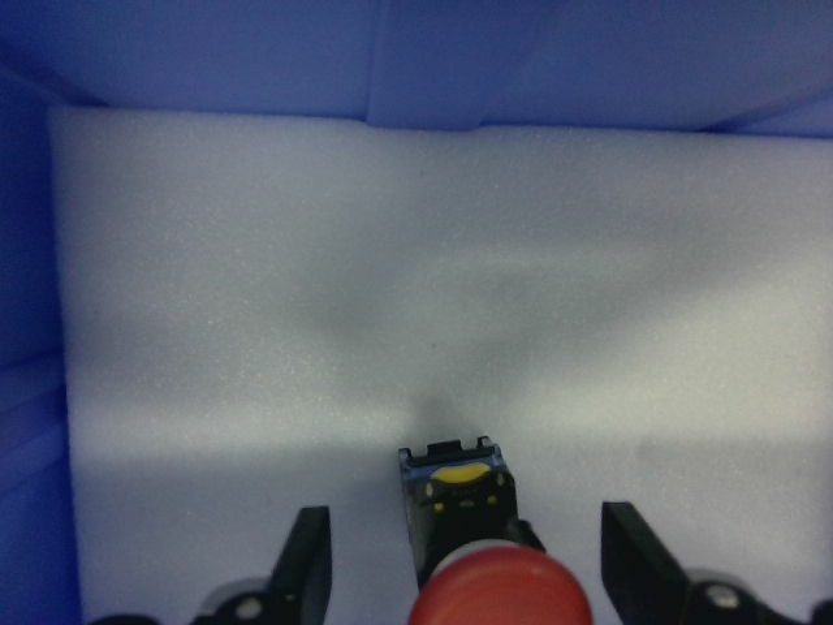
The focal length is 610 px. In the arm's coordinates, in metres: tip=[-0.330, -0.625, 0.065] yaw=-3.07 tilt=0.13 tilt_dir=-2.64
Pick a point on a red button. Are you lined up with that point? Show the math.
Red button: pixel (499, 585)
Where the gripper would land: (463, 530)
Gap right in the image ≈ 0.000 m
Gap up in the image ≈ 0.005 m (measured in the arm's xy plane; from this camera angle, the point appears below the landing spot)
Image right, in the arm's axes = (cos(yaw), sin(yaw)) = (cos(-3.07), sin(-3.07)) = (-0.997, -0.072)
Image up, in the arm's axes = (-sin(yaw), cos(yaw)) = (0.072, -0.997)
Move = gap right × image right + gap up × image up = 0.000 × (-0.997, -0.072) + 0.005 × (0.072, -0.997) = (0.000, -0.005) m
New position = tip + move = (-0.330, -0.625) + (0.000, -0.005) = (-0.330, -0.630) m
Distance to move = √(0.000² + (-0.005)²) = 0.005 m
Lined up (within 0.02 m)? 0.005 < 0.02, so yes
